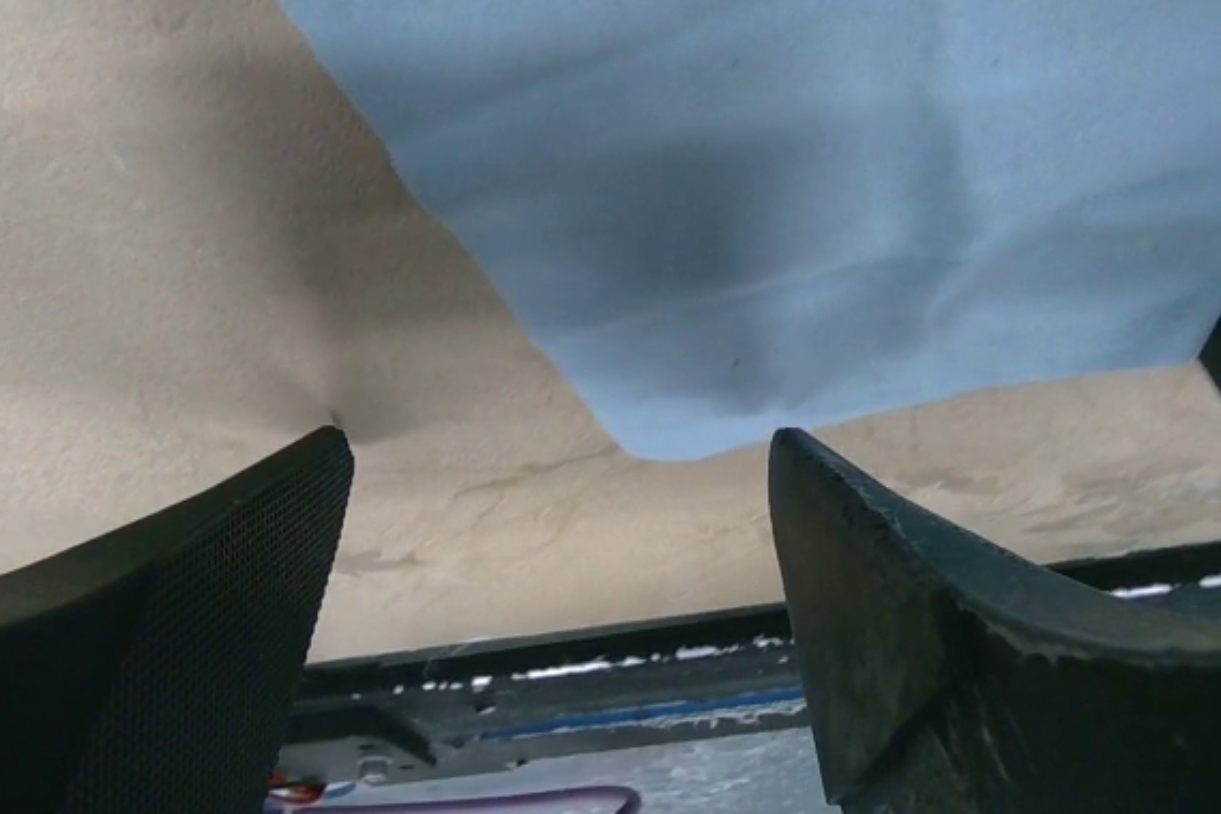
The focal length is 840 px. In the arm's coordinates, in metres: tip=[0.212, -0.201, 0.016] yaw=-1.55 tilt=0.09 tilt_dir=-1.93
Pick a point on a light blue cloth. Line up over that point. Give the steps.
Light blue cloth: pixel (844, 99)
Spot straight below the gripper: (556, 414)
Offset right in the image ≈ 0.036 m
Offset up in the image ≈ 0.068 m
Image right, in the arm's axes = (cos(yaw), sin(yaw)) = (cos(-1.55), sin(-1.55)) = (0.021, -1.000)
Image up, in the arm's axes = (-sin(yaw), cos(yaw)) = (1.000, 0.021)
Move = offset right * image right + offset up * image up = 0.036 * (0.021, -1.000) + 0.068 * (1.000, 0.021) = (0.069, -0.035) m
New position = tip + move = (0.212, -0.201) + (0.069, -0.035) = (0.281, -0.236) m
Distance to move = sqrt(0.069^2 + (-0.035)^2) = 0.077 m
Lined up to begin with (within 0.02 m)? 0.077 >= 0.02, so no
